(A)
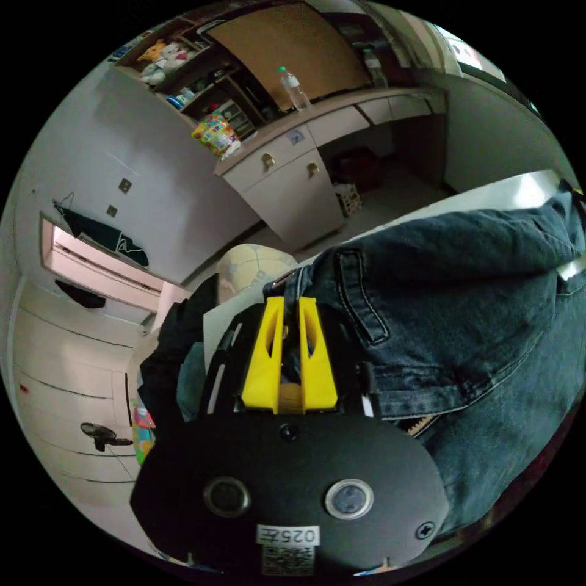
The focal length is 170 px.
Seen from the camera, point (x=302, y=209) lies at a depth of 1.2 m.
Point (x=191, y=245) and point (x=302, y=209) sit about 1.6 m from each other.
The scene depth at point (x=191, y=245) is 1.9 m.
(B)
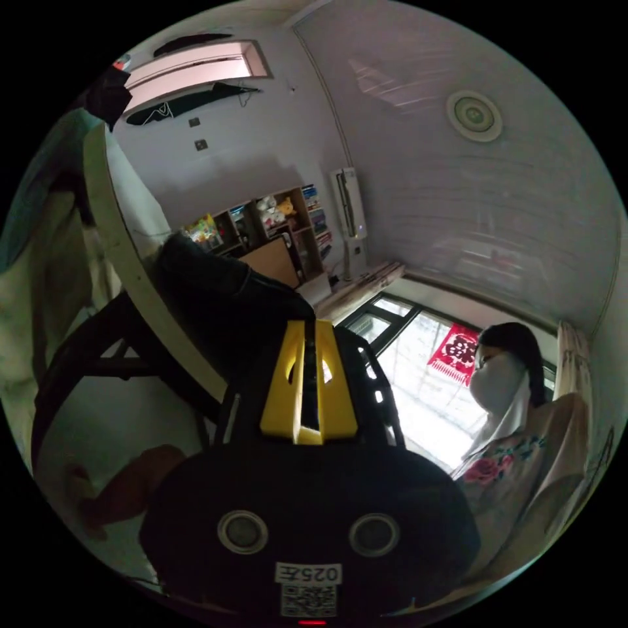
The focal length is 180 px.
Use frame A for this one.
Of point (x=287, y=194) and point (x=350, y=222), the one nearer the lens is point (x=287, y=194).
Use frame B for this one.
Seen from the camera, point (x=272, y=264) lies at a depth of 1.8 m.
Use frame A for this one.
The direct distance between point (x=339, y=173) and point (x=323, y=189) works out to 0.6 m.
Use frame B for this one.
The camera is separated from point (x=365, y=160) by 1.6 m.
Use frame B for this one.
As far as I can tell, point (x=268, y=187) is 1.6 m from the camera.
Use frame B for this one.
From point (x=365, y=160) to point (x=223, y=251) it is 1.8 m.
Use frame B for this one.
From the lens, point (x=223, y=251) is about 1.5 m away.
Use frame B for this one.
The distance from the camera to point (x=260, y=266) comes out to 1.7 m.
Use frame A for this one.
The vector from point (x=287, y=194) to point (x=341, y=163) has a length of 0.8 m.
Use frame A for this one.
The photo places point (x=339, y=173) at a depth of 1.3 m.
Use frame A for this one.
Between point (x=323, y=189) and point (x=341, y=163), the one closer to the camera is point (x=323, y=189).
